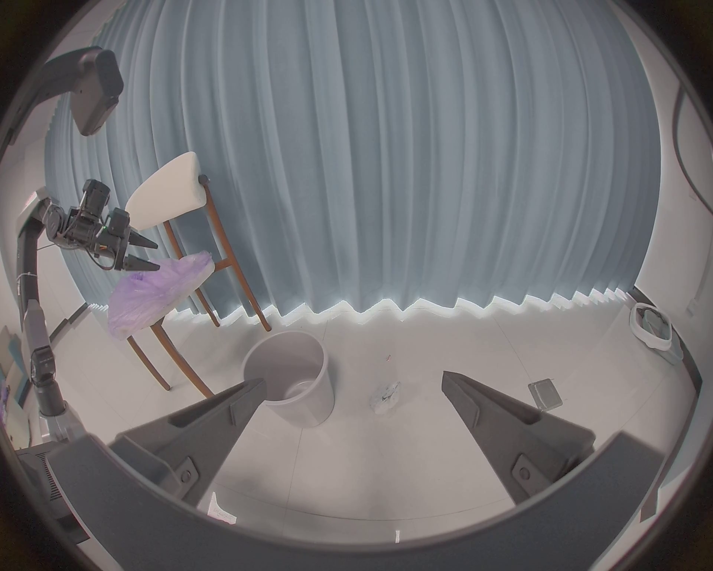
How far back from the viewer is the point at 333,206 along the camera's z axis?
0.661 meters

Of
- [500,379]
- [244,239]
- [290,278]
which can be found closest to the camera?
[500,379]

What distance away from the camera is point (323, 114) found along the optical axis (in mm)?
483

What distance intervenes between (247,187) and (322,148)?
313mm

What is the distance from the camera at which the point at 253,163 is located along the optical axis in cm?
58.1

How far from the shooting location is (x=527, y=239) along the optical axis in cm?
65.5

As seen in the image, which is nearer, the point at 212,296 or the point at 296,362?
the point at 296,362

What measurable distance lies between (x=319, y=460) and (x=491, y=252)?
0.954 m

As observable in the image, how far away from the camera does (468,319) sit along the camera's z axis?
2.661 ft

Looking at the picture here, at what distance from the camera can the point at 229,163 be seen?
1.844 feet

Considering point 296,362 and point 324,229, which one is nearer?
point 296,362

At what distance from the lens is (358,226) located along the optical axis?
2.388ft

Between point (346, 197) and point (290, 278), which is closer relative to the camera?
point (346, 197)

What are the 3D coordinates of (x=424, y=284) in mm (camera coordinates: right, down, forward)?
(307, -11, 835)

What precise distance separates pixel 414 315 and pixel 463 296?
0.251 meters

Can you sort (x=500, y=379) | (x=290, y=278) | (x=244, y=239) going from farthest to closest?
(x=290, y=278) → (x=244, y=239) → (x=500, y=379)

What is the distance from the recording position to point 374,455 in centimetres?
41.6

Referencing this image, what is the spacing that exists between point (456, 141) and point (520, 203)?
0.361 metres

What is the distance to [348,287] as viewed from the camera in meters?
0.861

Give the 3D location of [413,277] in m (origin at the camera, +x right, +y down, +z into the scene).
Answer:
(0.251, -0.041, 0.823)

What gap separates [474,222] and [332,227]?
547 mm

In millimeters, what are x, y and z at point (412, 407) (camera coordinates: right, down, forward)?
(178, 373, 529)

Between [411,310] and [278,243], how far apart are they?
67.3 cm
